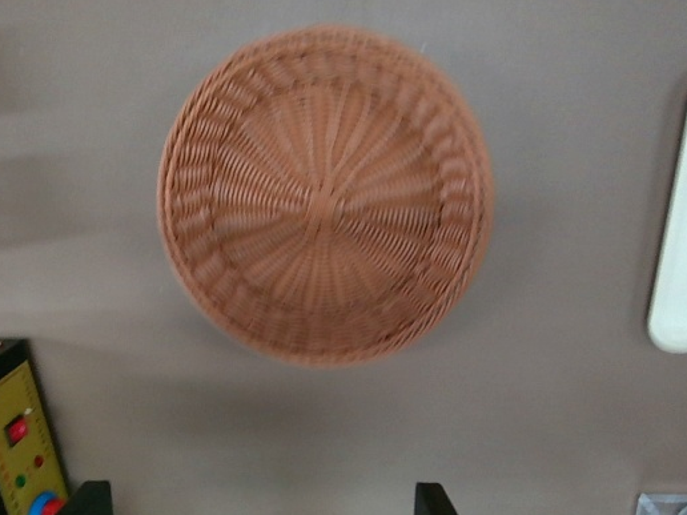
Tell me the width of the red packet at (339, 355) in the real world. I can't find the red packet in this picture.
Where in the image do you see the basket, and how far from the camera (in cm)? (325, 194), 48.7cm
